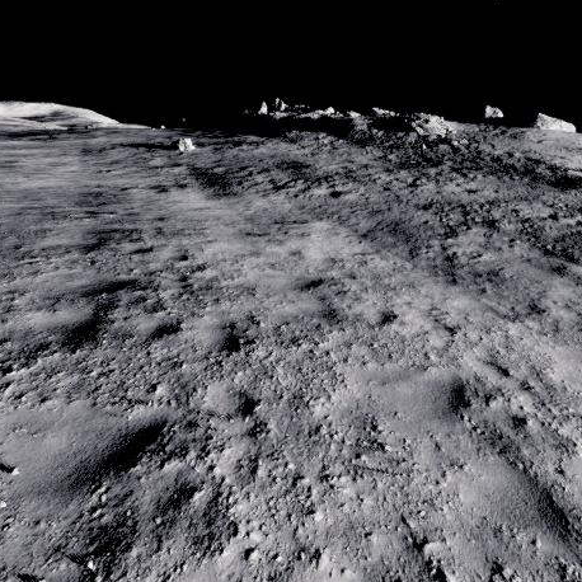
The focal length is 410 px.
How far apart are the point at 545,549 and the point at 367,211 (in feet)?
49.3

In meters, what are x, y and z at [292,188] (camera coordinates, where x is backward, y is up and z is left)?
(-21.14, 5.47, -0.06)

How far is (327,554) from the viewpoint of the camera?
3.42 metres

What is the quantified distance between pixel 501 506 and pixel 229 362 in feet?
10.7

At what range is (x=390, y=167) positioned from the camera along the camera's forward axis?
97.1 ft

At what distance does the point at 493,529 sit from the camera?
391cm

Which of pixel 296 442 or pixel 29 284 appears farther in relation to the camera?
pixel 29 284

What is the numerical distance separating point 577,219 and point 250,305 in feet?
58.1

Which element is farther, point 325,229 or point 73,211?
point 325,229

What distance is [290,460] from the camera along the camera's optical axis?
13.8ft

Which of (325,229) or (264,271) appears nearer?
(264,271)

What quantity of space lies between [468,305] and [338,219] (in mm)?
8012

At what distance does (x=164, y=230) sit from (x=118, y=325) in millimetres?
6059

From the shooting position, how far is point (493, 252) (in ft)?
46.0

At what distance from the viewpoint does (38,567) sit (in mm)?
2915

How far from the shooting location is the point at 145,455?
394 centimetres

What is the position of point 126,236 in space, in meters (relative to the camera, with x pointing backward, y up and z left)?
(-10.38, 1.45, 4.38)

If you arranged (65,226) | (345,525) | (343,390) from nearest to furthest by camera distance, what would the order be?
(345,525) → (343,390) → (65,226)

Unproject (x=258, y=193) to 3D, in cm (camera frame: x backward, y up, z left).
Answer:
(-1965, 486, 164)

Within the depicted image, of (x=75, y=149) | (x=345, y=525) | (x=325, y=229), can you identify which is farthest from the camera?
(x=75, y=149)

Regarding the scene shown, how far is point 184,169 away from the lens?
24.8m

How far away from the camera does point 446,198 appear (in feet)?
67.1

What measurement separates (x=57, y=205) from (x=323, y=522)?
13028mm
